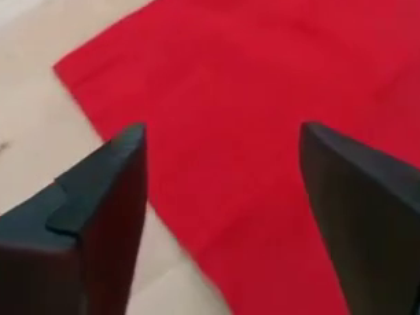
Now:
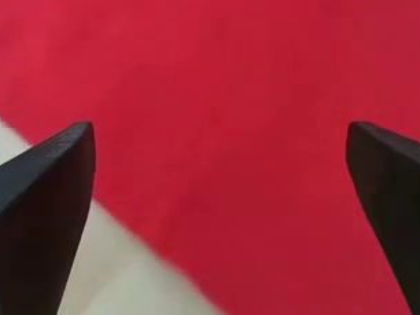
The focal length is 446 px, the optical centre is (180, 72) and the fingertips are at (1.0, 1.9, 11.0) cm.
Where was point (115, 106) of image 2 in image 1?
[185, 131]
